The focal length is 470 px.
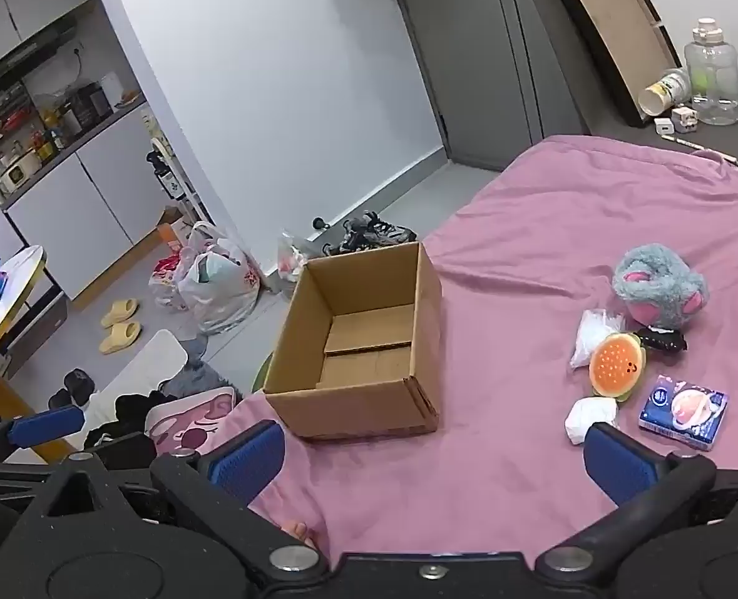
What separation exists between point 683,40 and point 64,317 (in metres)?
3.089

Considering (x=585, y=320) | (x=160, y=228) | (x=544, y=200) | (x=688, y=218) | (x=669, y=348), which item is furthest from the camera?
(x=160, y=228)

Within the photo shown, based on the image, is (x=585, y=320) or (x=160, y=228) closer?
(x=585, y=320)

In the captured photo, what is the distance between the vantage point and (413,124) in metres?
1.754

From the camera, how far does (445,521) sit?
1.242 ft

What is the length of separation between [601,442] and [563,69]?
2.880 ft

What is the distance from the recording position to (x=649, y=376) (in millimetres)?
386

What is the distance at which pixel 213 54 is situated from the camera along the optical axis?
4.015 ft

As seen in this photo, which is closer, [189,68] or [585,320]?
[585,320]

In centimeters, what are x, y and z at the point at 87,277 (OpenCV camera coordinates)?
(-159.0, -12.9, 228.4)

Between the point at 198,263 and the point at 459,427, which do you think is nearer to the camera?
the point at 459,427

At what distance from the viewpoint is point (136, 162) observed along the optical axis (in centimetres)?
223.9

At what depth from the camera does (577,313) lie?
489 mm

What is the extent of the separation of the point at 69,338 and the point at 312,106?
1.752 metres

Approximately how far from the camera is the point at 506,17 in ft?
4.036

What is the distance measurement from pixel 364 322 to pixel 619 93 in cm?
71.2

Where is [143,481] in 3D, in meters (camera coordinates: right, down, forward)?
(-0.046, 0.035, 0.080)

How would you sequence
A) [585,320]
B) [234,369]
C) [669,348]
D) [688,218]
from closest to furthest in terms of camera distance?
[669,348] → [585,320] → [688,218] → [234,369]

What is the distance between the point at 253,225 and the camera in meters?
1.520

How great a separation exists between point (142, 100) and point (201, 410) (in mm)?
1824

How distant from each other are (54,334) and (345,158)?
1.976 metres

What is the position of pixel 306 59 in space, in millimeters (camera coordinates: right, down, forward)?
(-229, -796, 1406)

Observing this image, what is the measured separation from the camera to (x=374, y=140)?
66.29 inches
